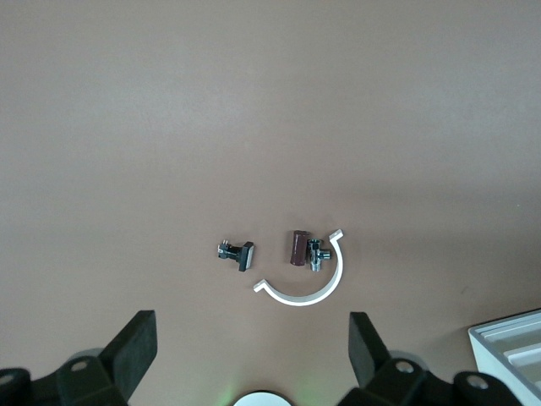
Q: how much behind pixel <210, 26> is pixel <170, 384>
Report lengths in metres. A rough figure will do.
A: 0.14
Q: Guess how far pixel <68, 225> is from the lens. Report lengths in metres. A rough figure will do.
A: 0.63
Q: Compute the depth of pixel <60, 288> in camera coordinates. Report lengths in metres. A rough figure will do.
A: 0.66
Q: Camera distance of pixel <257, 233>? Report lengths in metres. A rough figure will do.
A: 0.62
